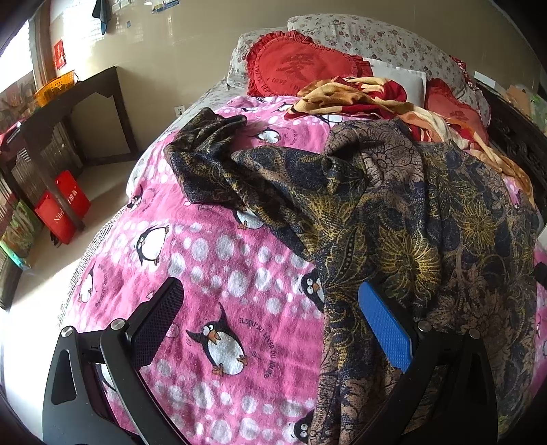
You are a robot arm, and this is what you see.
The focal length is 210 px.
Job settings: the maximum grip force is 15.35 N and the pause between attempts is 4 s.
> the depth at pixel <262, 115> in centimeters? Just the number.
40.9
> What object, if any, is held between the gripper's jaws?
No object appears to be held.
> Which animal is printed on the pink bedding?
Penguins
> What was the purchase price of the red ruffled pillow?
The price of the pillow cannot be determined from the photo.
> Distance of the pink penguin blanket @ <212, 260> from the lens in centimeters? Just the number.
18.7
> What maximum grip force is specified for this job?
15.35 N
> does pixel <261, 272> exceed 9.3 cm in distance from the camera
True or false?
true
